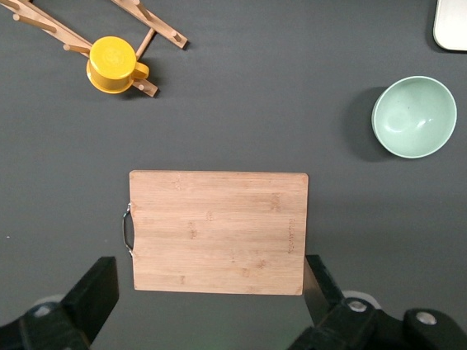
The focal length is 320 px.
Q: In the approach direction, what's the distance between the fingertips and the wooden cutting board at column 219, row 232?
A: approx. 43.1 cm
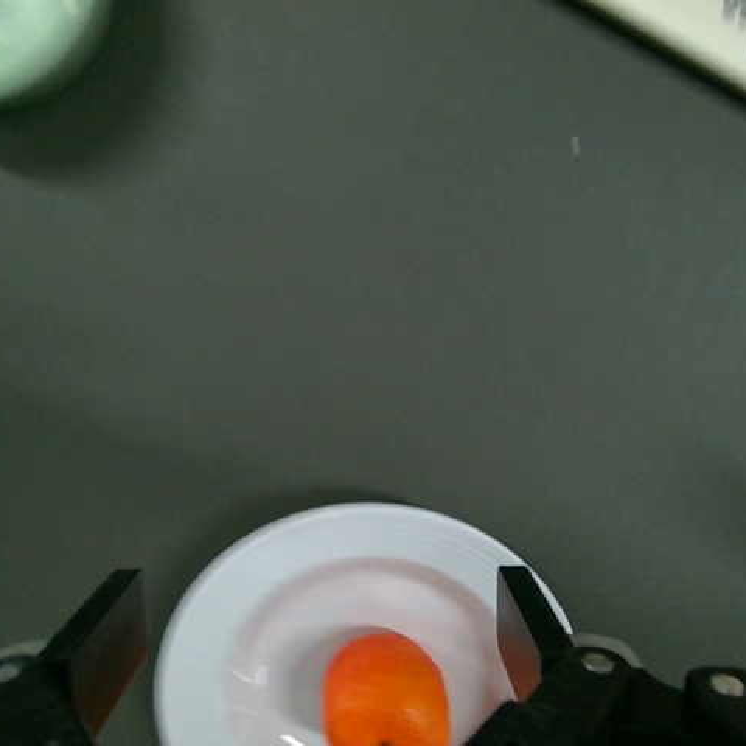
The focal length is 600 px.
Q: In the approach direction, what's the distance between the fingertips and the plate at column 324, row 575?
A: approx. 14.4 cm
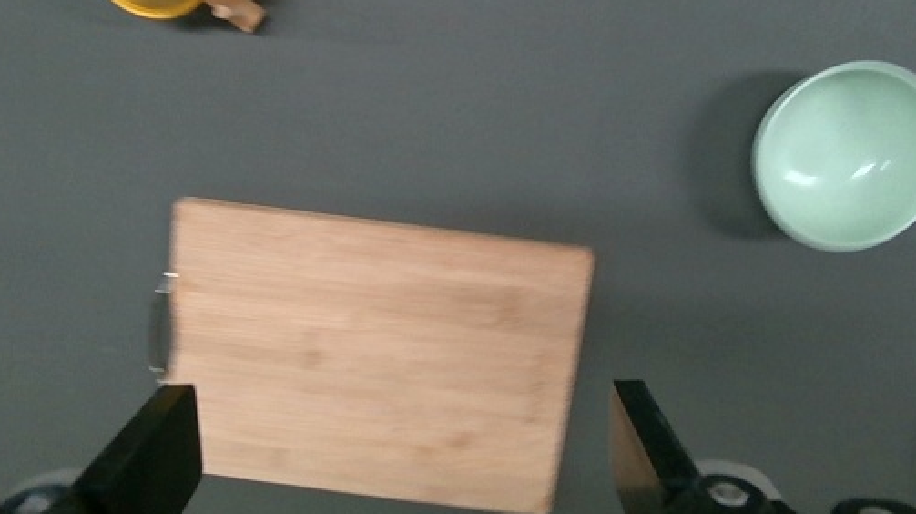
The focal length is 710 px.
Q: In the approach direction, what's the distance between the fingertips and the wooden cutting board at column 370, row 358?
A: approx. 40.3 cm
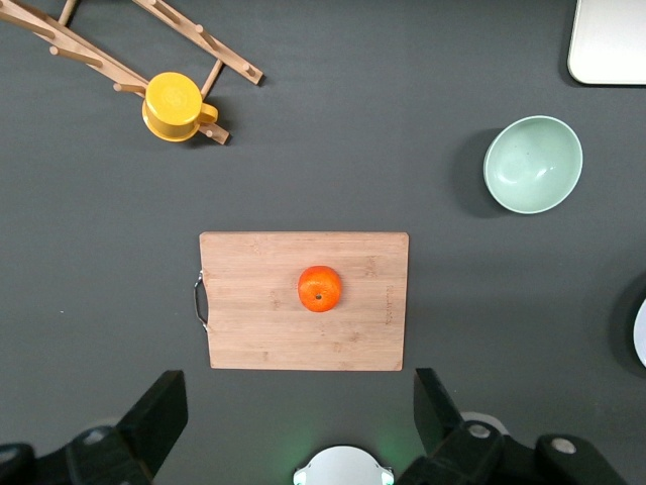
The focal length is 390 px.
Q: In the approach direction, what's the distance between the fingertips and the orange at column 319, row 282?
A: approx. 40.9 cm
